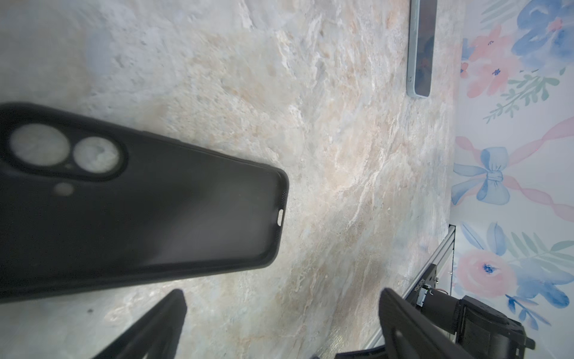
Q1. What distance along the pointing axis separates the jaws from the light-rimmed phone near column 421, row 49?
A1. Roughly 28.6 cm ahead of the tips.

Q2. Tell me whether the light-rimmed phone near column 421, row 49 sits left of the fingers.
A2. No.

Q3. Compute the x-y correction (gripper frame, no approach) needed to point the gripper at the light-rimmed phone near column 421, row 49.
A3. It's 21.2 cm to the right and 12.1 cm up in the gripper's frame.

